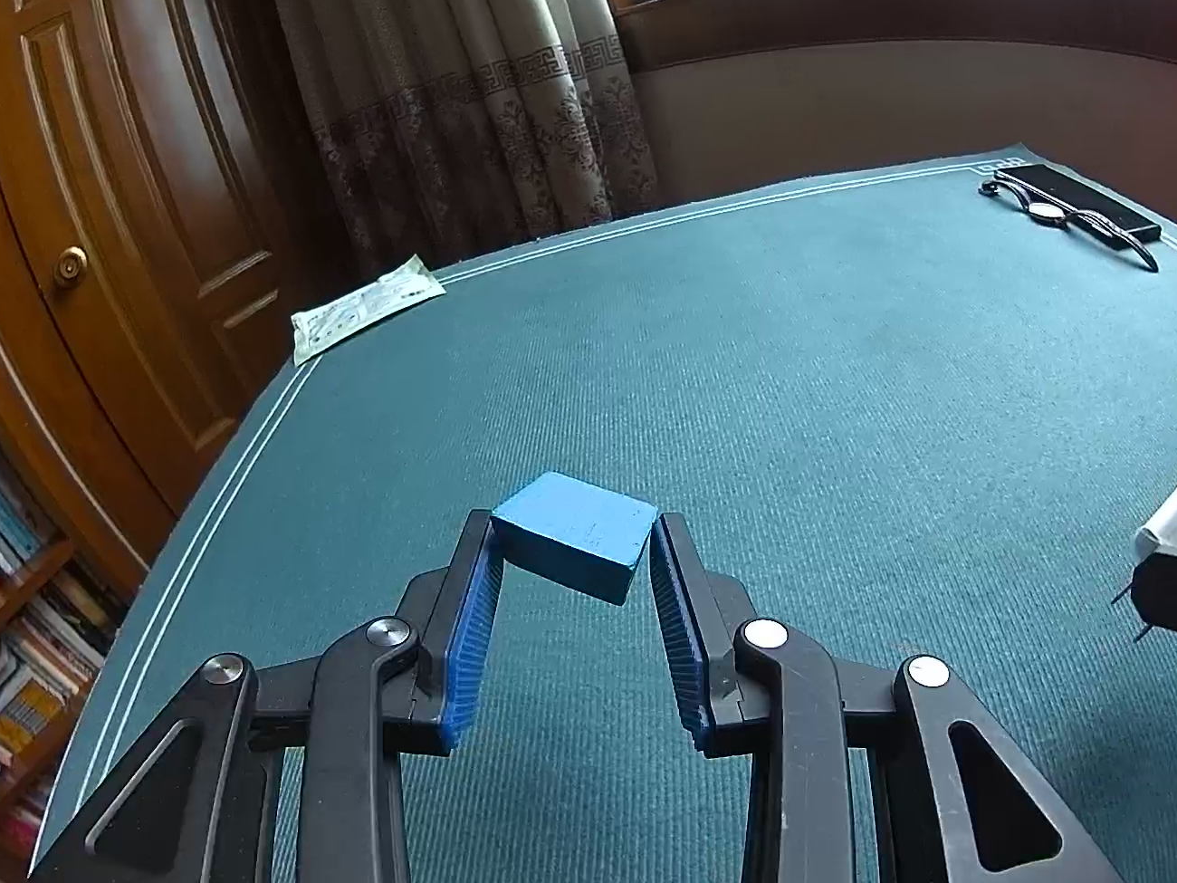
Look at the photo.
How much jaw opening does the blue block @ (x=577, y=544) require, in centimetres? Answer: 3.0 centimetres.
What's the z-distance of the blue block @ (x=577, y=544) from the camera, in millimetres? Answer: 102 millimetres.
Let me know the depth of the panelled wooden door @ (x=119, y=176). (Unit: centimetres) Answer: 73.0 centimetres.
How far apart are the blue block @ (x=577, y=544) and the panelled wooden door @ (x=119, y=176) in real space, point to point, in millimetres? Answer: 1128 millimetres.
